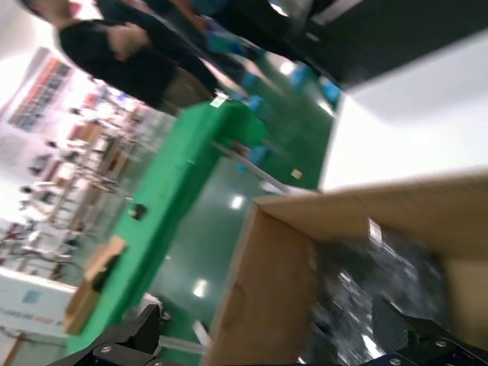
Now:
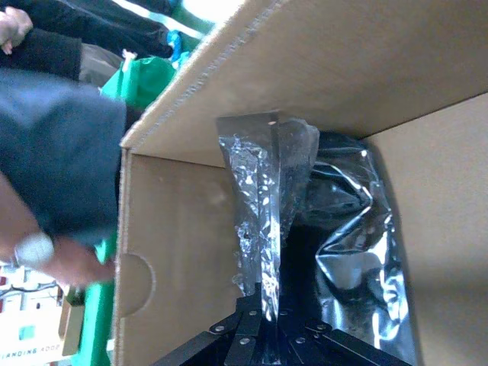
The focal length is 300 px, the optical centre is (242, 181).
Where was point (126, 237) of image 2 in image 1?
[241, 271]
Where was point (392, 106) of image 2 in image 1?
[472, 254]
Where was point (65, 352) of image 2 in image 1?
[69, 330]
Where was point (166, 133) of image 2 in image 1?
[302, 211]
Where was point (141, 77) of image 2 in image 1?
[227, 117]
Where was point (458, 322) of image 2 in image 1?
out of view
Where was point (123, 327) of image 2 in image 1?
[222, 336]
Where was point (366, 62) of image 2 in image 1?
[470, 231]
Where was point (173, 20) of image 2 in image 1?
[256, 67]
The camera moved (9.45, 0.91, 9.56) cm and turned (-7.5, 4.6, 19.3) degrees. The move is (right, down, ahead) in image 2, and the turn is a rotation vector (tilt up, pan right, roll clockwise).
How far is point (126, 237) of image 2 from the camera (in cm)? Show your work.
In image 1: (241, 271)
Lens distortion: small
With the camera's turn undone = (241, 271) rotated by (7.5, -4.6, -19.3) degrees = (240, 230)
Shift in x = 240 - 126 = 114 px
Pixels from centre = 240 - 242 = -2 px
Depth = (focal length * move right - pixels from centre * move ahead) / shift = (300 * 9.45 - (-2) * 9.56) / 114 = (2835 - (-19.12)) / 114 = 2854.12 / 114 = 25.0 cm
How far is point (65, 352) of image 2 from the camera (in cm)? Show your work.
In image 1: (69, 330)
Lens distortion: small
With the camera's turn undone = (69, 330) rotated by (7.5, -4.6, -19.3) degrees = (101, 340)
Shift in x = 101 - 65 = 36 px
Pixels from centre = 101 - 242 = -141 px
Depth = (focal length * move right - pixels from centre * move ahead) / shift = (300 * 9.45 - (-141) * 9.56) / 36 = (2835 - (-1347.96)) / 36 = 4182.96 / 36 = 116.2 cm
